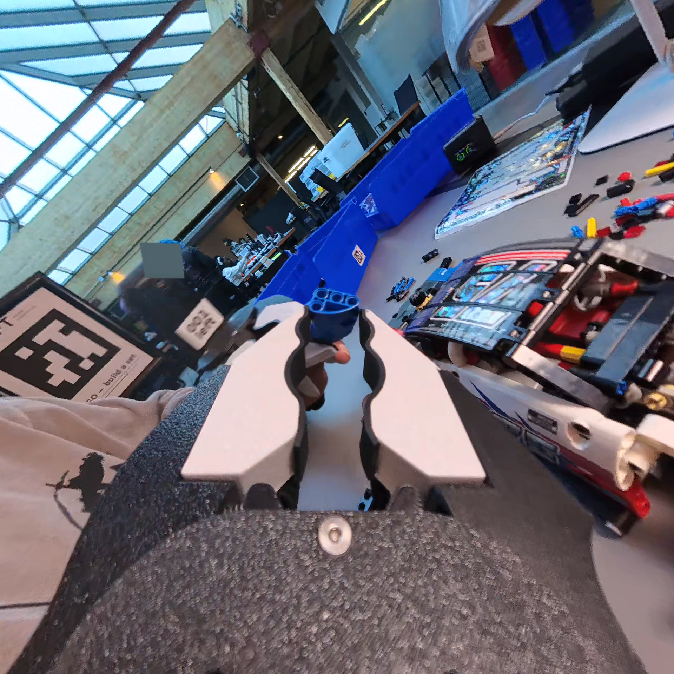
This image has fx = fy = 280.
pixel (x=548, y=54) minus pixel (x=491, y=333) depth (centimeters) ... 329.8
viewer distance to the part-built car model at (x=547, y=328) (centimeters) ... 12.0
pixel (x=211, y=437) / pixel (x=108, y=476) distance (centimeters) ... 30.7
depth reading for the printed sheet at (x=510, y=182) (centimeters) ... 37.4
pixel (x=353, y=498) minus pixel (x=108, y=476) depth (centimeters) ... -6.8
